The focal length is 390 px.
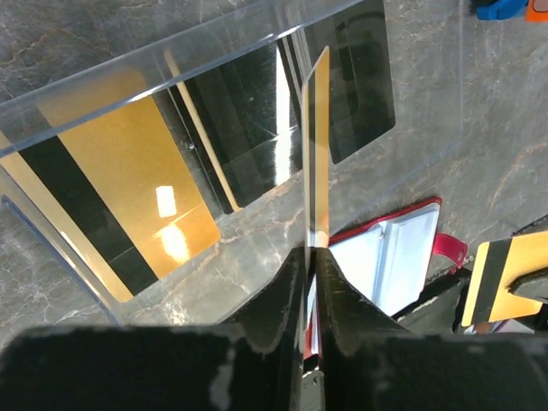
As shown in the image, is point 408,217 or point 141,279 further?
point 408,217

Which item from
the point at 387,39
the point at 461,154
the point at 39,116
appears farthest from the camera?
the point at 461,154

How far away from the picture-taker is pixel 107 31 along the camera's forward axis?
15.9cm

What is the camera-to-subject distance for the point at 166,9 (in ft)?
0.548

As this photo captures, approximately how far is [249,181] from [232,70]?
5.6 cm

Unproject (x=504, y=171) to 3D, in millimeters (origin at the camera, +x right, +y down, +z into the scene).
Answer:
(249, -37, 397)

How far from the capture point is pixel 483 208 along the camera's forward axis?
40.0 cm

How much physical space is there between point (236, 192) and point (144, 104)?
6.9cm

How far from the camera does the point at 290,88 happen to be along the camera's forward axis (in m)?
0.206

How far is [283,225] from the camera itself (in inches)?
9.74

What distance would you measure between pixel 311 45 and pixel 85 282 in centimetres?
16.1

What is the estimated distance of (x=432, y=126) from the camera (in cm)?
29.7

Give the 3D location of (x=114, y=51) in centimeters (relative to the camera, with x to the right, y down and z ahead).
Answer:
(-6.3, -6.1, 16.3)

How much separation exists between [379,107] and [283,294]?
0.163 meters

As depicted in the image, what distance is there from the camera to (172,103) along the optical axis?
17.6 cm

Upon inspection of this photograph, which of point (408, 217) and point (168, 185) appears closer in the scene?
point (168, 185)

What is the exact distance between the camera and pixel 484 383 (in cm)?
2.9

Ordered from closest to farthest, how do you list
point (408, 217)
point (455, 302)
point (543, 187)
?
1. point (408, 217)
2. point (455, 302)
3. point (543, 187)

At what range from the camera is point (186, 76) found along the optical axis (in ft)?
0.573

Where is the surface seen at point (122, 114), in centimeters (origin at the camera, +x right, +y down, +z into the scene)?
(-5.6, -3.4, 15.2)

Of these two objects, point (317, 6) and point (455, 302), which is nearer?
point (317, 6)

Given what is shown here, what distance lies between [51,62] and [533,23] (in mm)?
374

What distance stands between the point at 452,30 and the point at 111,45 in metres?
0.229
